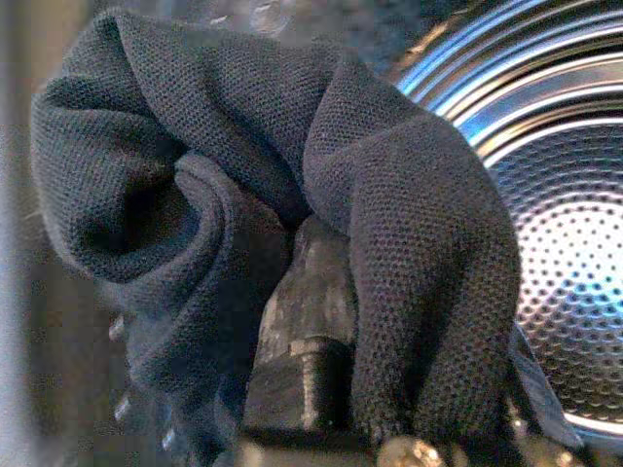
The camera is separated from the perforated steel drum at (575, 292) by 42.8 cm.
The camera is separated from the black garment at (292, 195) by 8.4 cm.
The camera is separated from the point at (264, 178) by 7.9 cm.
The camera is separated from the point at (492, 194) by 5.8 cm.
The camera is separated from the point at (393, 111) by 7.5 cm.
